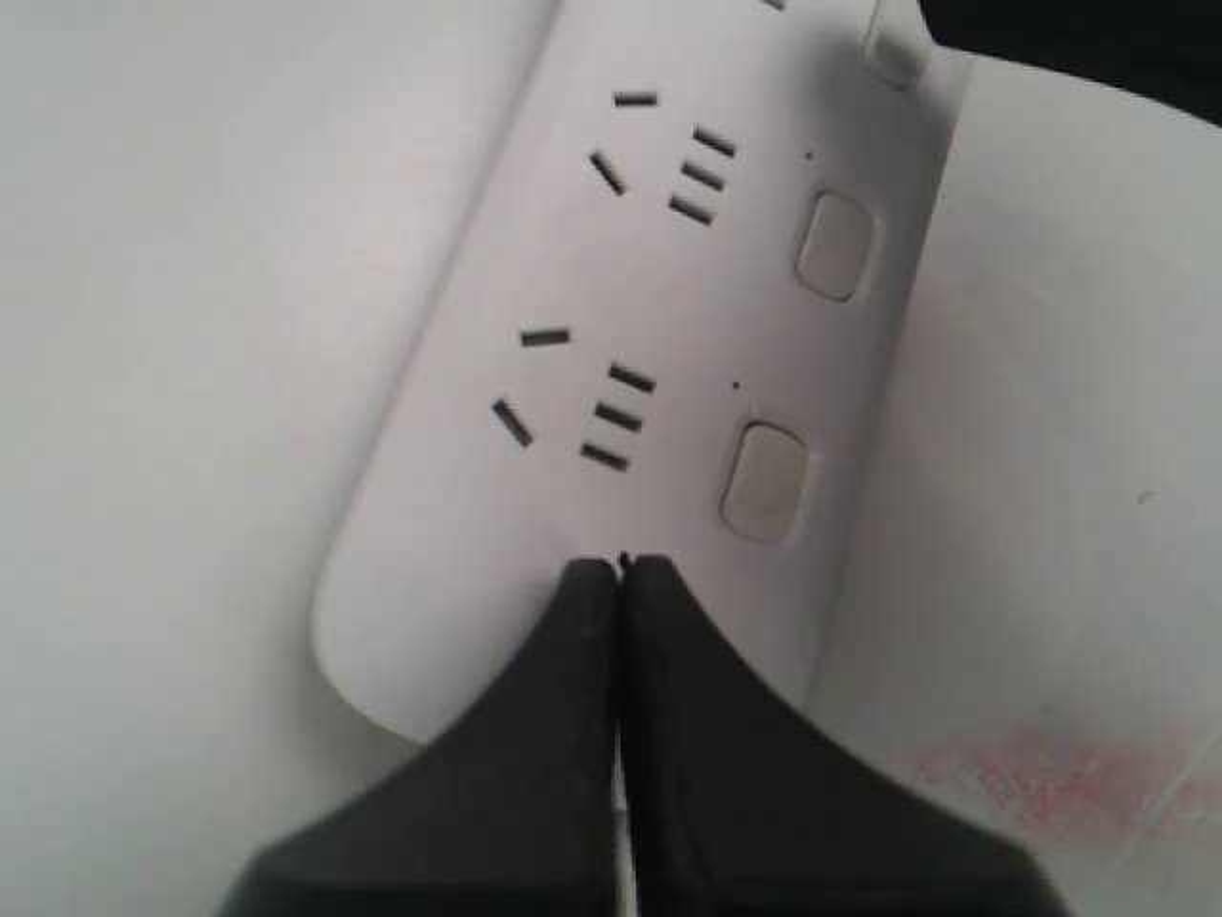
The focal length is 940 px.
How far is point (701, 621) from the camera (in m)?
0.098
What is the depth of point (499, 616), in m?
0.132
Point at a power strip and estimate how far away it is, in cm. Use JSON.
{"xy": [646, 373], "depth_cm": 14.7}
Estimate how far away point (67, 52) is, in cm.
14.8
